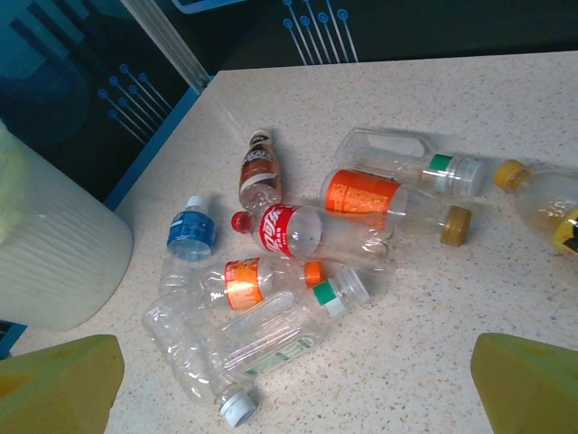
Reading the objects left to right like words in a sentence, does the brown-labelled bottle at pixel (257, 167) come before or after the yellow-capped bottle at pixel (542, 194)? before
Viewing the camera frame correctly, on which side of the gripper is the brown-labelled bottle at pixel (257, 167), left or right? left
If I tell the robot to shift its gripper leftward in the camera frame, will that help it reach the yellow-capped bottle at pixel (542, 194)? no
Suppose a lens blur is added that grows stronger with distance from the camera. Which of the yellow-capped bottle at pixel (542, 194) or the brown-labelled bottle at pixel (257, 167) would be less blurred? the yellow-capped bottle
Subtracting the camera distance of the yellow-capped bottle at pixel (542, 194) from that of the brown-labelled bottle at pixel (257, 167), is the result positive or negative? positive
